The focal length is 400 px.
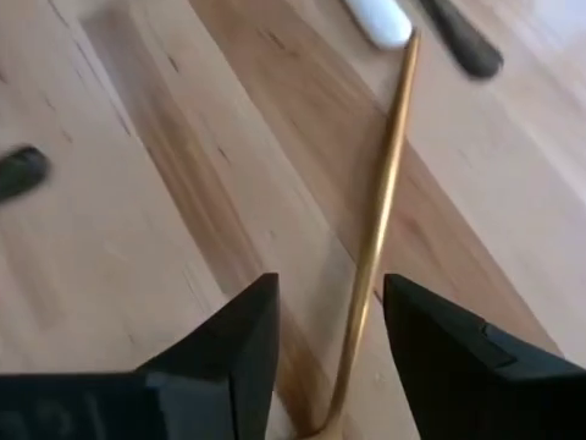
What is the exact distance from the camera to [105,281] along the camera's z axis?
0.135m

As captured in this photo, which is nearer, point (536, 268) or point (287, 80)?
point (536, 268)

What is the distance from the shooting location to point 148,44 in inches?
6.45

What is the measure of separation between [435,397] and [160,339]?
0.295ft

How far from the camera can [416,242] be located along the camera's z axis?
0.463ft

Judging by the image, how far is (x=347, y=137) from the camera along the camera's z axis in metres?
0.153

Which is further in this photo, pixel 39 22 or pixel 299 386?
pixel 39 22

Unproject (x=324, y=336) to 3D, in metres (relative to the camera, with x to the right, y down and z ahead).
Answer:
(0.010, 0.039, 0.131)

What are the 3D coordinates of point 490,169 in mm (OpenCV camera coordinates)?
(76, -19, 150)

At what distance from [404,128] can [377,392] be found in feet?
0.316

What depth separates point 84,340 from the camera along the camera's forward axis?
0.424 feet

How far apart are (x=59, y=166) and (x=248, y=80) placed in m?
0.079

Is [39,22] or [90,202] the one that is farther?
[39,22]

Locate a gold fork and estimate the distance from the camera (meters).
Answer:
(377,208), 0.144 meters

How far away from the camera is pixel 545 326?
133 millimetres

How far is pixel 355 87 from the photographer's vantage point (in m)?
0.159

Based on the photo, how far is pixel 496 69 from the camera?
16.3 centimetres

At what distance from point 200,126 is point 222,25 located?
0.049 meters
